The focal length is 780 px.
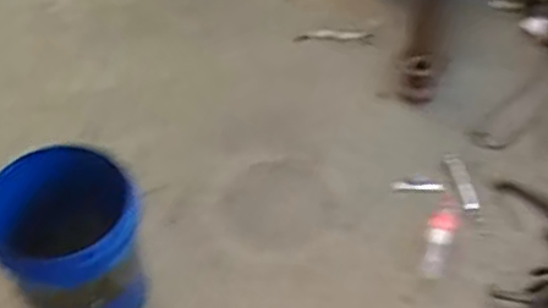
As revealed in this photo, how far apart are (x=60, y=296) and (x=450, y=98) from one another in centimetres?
112.4

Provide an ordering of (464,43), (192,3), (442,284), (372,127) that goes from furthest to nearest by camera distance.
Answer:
(192,3) → (464,43) → (372,127) → (442,284)

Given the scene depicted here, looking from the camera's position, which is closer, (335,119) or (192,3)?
(335,119)

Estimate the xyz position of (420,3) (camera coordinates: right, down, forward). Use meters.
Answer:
(0.372, -0.384, 1.988)

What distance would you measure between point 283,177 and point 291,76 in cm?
38.2

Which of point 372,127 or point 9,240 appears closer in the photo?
point 9,240

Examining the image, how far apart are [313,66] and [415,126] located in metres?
0.353

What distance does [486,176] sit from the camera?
1895 mm

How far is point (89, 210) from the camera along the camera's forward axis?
173.4cm

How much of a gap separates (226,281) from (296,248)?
0.592ft

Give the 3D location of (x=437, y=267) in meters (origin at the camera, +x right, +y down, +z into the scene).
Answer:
(0.359, 0.249, 1.710)

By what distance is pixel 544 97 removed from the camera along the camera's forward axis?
2041mm

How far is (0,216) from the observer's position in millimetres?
1596

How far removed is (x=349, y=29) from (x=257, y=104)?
17.92 inches

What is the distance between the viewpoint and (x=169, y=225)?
1.840 m

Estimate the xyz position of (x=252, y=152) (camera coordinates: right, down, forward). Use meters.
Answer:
(-0.053, -0.005, 1.961)

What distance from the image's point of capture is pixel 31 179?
1607 millimetres

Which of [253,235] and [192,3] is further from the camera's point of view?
[192,3]

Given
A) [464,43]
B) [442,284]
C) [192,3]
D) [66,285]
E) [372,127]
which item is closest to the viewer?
[66,285]

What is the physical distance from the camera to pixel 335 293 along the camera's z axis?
1.716m

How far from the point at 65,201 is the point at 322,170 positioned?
0.612 m

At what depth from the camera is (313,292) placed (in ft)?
5.631

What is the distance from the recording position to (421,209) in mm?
1824
